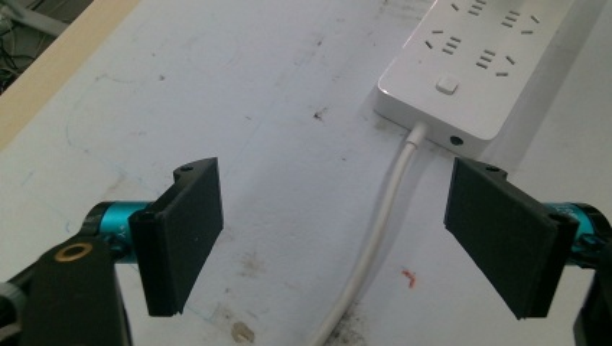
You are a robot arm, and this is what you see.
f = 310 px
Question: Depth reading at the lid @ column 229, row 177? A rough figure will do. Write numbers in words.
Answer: not in the image

